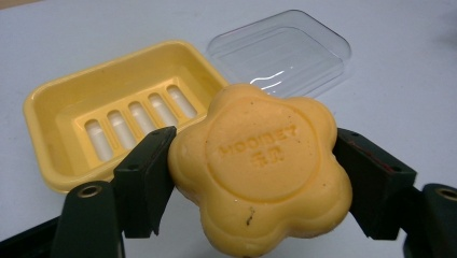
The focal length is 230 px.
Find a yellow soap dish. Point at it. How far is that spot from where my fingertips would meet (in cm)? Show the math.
Where the fingertips would meet: pixel (248, 144), depth: about 11.4 cm
Yellow soap dish: pixel (94, 110), depth: about 18.6 cm
Ahead = object depth - fingertip depth = 18.6 - 11.4 = 7.2 cm
Right of the fingertips: about -11.7 cm
Down from the fingertips: about -2.3 cm
Total distance = sqrt(ahead^2 + right^2 + down^2) = sqrt(7.2^2 + (-11.7)^2 + (-2.3)^2) = 13.9 cm
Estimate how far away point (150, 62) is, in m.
0.20
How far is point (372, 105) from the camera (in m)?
0.22
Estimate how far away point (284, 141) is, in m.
0.07
